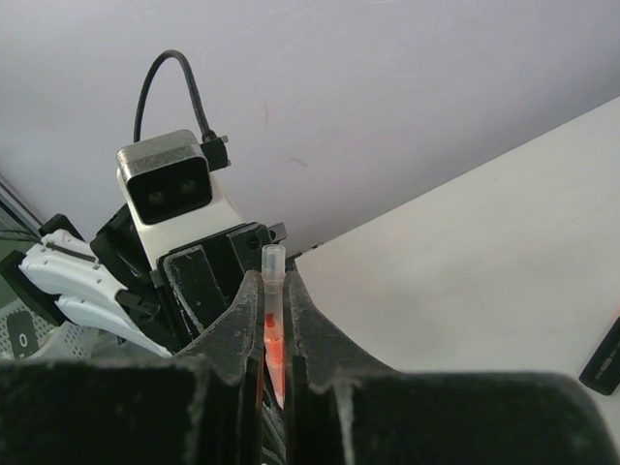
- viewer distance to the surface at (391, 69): 24.7 in
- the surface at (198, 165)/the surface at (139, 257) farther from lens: the surface at (139, 257)
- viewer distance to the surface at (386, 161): 27.8 in
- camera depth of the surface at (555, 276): 18.2 in
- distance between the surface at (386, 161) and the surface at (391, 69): 5.8 in
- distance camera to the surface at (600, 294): 16.8 in
